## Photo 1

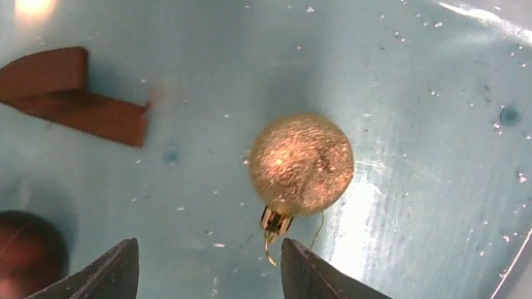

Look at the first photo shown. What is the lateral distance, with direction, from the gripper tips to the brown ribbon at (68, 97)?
5.7 cm left
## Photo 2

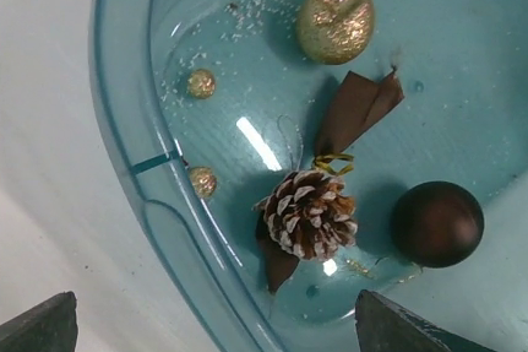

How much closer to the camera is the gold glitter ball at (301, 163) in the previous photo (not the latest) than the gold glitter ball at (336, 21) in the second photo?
8.8 cm
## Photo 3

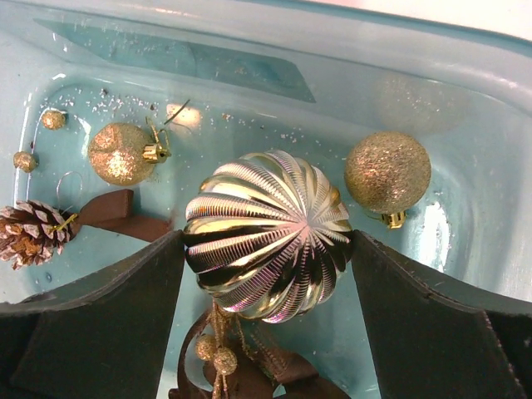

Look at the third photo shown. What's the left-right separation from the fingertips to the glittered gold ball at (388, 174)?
5.1 cm right
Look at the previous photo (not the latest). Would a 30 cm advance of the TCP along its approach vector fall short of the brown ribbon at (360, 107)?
no
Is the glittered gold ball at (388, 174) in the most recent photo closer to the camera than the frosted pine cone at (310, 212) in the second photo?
yes
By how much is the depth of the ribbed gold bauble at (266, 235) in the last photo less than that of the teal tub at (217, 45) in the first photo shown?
4.2 cm
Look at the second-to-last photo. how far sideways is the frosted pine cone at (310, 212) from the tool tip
4.3 cm right
